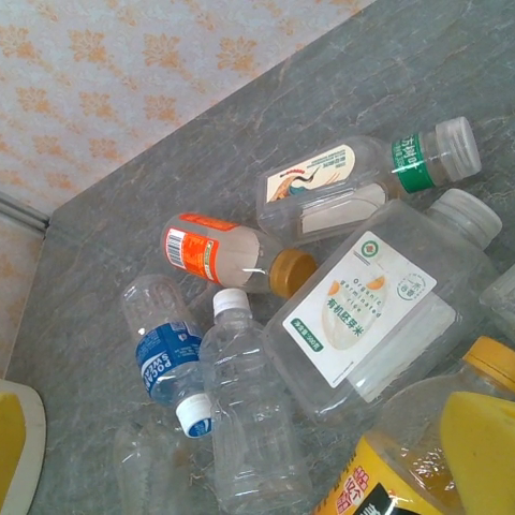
If the wrist camera were rolled a half turn about its viewing axis before the shot, which side of the green-capped bottle at (355, 177) would the blue-labelled bottle at (164, 354) appear on, left or right?

right

If someone blew on the white-labelled flask at (371, 311) from the side facing away from the middle of the photo, which way would it drift in the image, right or left?

left

If the camera image were flipped horizontally, on which side of the blue-labelled bottle at (164, 354) would the white-labelled flask at (371, 311) appear, left or right?

left

If the gripper slid straight sideways into the green-capped bottle at (355, 177), which side of the green-capped bottle at (355, 177), as the camera sees it, would take the hit, right or left?

left

